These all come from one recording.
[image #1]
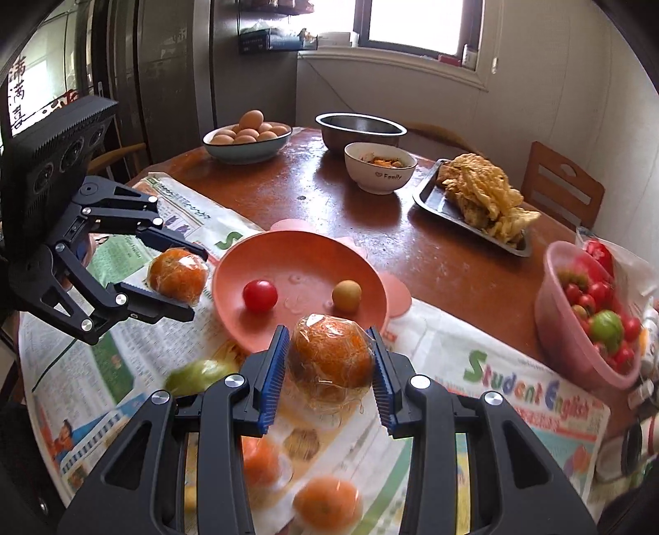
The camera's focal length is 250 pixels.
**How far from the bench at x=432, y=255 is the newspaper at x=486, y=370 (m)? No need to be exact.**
Close to 0.15 metres.

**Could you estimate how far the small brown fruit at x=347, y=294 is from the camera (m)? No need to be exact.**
The small brown fruit at x=347, y=294 sits about 0.21 metres away.

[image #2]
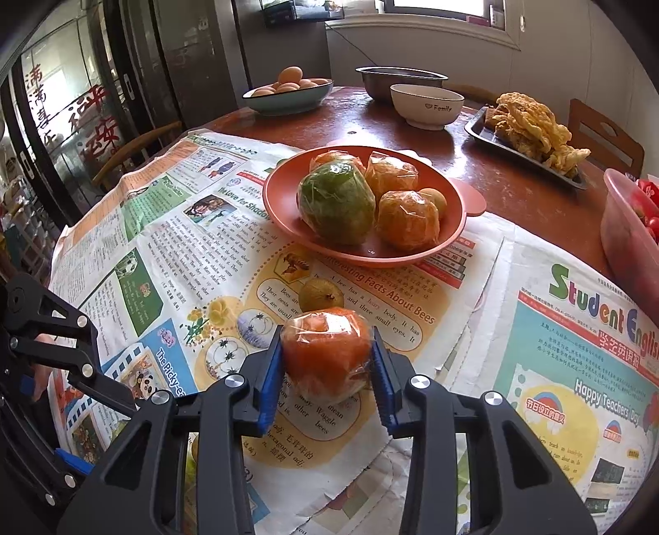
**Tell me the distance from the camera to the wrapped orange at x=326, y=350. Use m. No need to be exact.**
The wrapped orange at x=326, y=350 sits about 0.09 metres away.

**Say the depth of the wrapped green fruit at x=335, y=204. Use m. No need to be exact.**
0.13 metres, roughly.

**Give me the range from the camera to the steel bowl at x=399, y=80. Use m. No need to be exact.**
The steel bowl at x=399, y=80 sits about 0.33 metres away.

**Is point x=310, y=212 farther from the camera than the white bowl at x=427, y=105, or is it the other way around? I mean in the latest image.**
The more distant is the white bowl at x=427, y=105.

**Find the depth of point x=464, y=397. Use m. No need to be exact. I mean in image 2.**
Its depth is about 0.07 metres.

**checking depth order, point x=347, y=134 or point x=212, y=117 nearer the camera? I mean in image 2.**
Point x=347, y=134 sits closer.

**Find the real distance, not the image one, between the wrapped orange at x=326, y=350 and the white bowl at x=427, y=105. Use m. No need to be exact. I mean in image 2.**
I get 0.33 metres.

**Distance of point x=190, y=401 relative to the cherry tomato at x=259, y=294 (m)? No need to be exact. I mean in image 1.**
I get 0.13 metres.

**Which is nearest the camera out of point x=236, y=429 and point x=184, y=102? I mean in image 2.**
Point x=236, y=429 is nearer the lens.

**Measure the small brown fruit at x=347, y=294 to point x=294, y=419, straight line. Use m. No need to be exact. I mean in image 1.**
Just about 0.11 metres.

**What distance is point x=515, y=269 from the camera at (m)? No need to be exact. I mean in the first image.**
Close to 0.28 metres.

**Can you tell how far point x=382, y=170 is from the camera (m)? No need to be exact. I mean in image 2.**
Somewhere near 0.17 metres.

